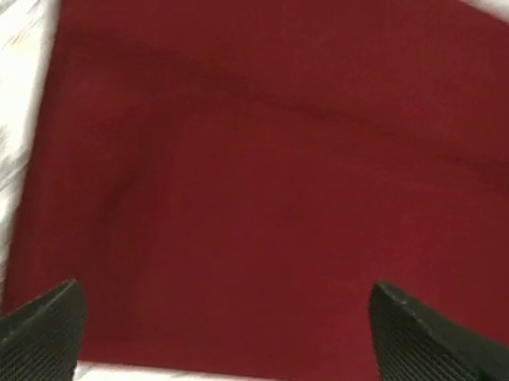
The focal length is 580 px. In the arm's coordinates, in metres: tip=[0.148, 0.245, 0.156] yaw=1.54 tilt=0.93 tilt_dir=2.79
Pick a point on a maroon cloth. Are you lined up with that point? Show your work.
Maroon cloth: pixel (283, 127)
Spot straight below the gripper: (113, 257)
Gap right in the picture ≈ 0.088 m
Gap up in the picture ≈ 0.067 m
Picture right, in the arm's axes = (cos(yaw), sin(yaw)) = (cos(1.54), sin(1.54)) = (0.031, 1.000)
Picture up, in the arm's axes = (-sin(yaw), cos(yaw)) = (-1.000, 0.031)
Move = gap right · picture right + gap up · picture up = 0.088 · (0.031, 1.000) + 0.067 · (-1.000, 0.031) = (-0.064, 0.090) m
New position = tip + move = (0.148, 0.245) + (-0.064, 0.090) = (0.084, 0.335) m
Length of the move = √((-0.064)² + 0.090²) = 0.110 m
Lined up (within 0.02 m)? 0.110 ≥ 0.02, so no
